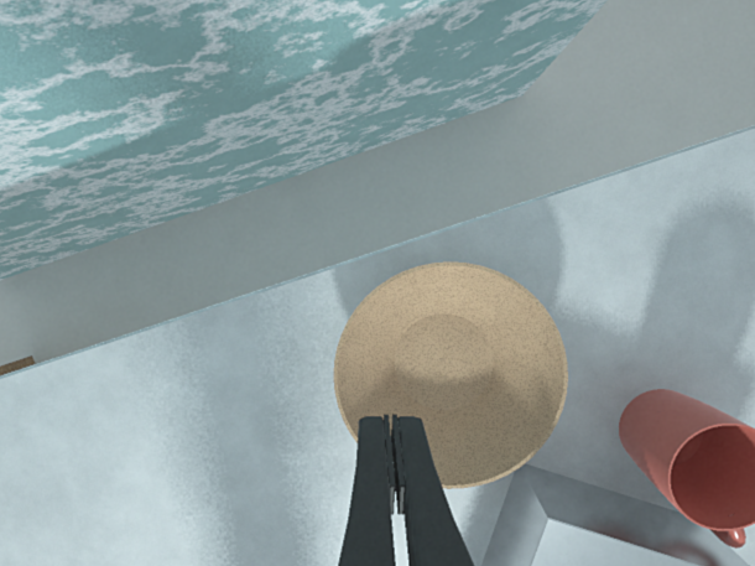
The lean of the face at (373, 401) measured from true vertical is 43 deg.
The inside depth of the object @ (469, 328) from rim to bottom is 4.7 centimeters.
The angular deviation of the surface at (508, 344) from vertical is 45 deg.
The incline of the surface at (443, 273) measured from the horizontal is 56 deg.
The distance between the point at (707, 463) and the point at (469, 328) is 20.3 centimeters.
